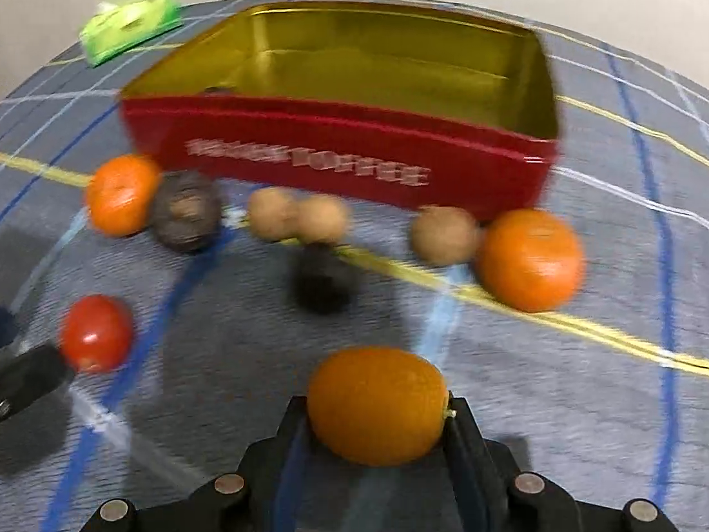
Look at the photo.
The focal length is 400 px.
A rangefinder aimed at the dark round fruit at pixel 187,202 accidentally measured the oval orange fruit at pixel 378,403 instead. Is the resulting reading for the dark round fruit at pixel 187,202 too high or too low?
too low

Scanning this photo from top to bottom, which of the dark round fruit at pixel 187,202 or the red tomato at pixel 98,324 do you reach last?
the red tomato

Scanning this photo from top to bottom, which of the oval orange fruit at pixel 378,403 or the dark round fruit at pixel 187,202 do you reach last?
the oval orange fruit

If this photo were flipped top-to-bottom, would the dark round fruit at pixel 187,202 be to the right or left of the oval orange fruit at pixel 378,403?
left

Counting pixel columns from the left edge, does the dark round fruit at pixel 187,202 come after the middle column?
no

Sweeping your eyes left to right across the picture, which one do you see second, the red tomato at pixel 98,324 or the oval orange fruit at pixel 378,403?
the oval orange fruit

